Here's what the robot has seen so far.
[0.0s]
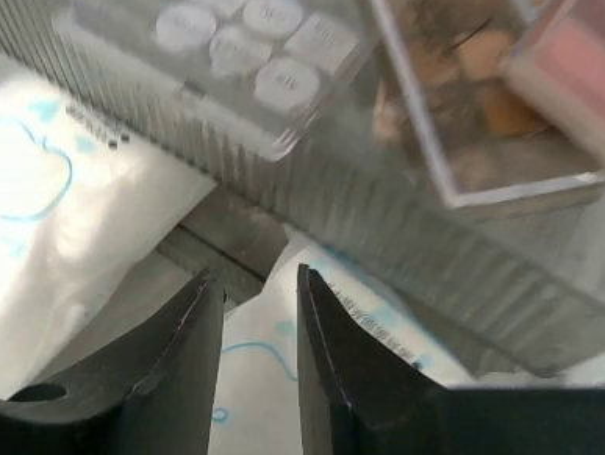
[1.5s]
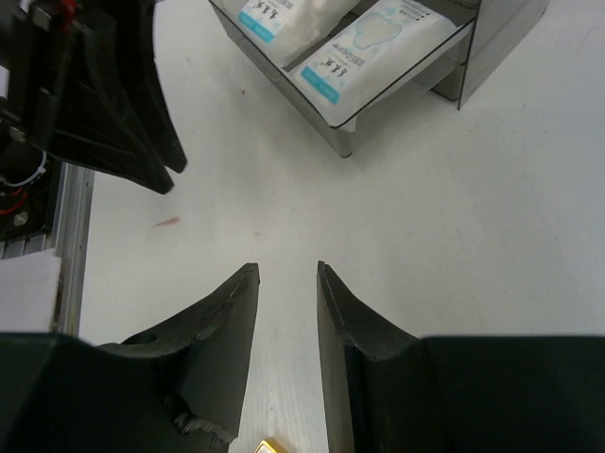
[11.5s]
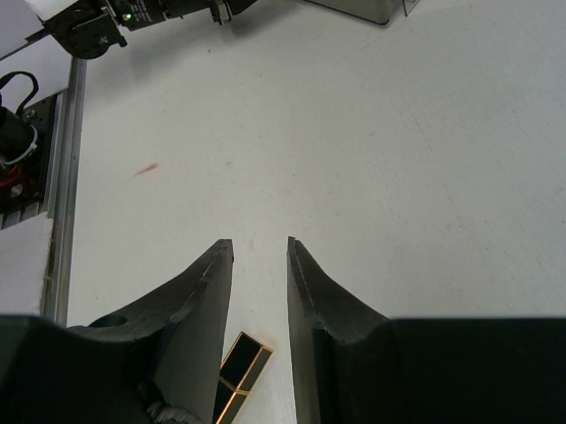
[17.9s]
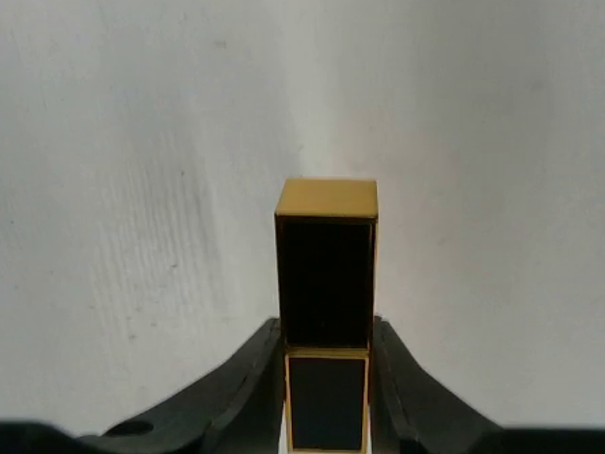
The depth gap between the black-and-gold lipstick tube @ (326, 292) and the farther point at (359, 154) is 13.0 cm.
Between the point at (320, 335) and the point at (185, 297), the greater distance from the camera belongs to the point at (185, 297).
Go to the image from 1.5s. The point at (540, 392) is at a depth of 3.1 cm.
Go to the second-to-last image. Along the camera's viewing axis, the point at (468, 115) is 35.4 cm out.
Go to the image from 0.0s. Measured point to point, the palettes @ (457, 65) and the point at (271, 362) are 10.4 cm apart.
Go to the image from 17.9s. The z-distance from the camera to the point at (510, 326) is 26.7 cm.
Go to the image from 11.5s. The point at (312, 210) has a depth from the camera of 36.4 cm.
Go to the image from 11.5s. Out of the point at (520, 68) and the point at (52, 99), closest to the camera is the point at (520, 68).
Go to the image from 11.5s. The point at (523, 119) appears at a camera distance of 33.5 cm.
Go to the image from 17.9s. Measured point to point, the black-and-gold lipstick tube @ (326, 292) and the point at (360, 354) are 2.0 cm apart.
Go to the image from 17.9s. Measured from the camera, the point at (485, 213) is 26.1 cm away.
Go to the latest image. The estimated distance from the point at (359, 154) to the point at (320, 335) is 14.1 cm.
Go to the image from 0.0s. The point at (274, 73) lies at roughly 19.2 cm from the camera.
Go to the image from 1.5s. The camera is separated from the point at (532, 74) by 38.2 cm.
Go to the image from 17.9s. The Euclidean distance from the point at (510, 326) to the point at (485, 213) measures 6.2 cm.
